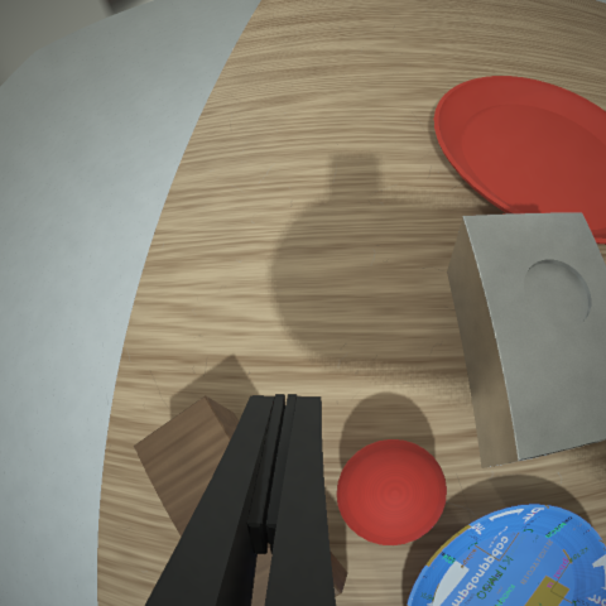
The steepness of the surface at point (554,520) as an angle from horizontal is 51°.
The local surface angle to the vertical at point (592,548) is 39°.
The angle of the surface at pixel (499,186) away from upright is 89°.
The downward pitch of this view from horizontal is 61°.
